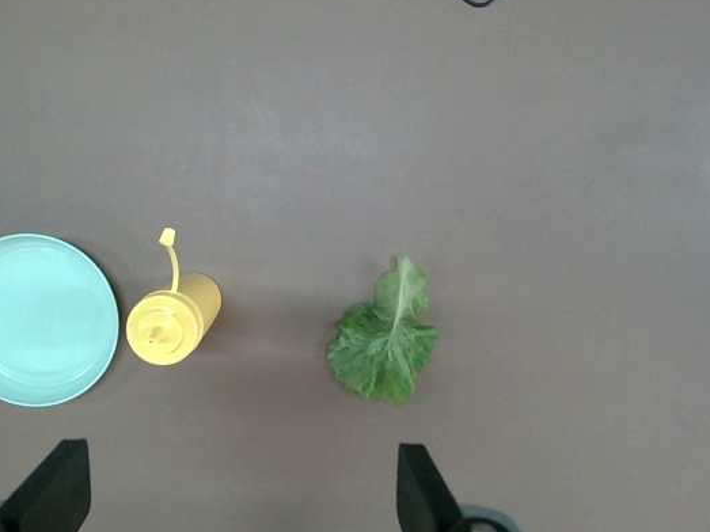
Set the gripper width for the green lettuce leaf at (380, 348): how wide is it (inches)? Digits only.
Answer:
4.2
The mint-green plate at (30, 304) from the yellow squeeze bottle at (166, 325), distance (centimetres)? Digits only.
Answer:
25.4
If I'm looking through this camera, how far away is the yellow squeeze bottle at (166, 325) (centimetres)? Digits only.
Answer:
43.8
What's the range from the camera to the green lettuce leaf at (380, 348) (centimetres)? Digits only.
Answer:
59.7
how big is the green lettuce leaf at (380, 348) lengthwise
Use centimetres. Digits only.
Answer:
15.6
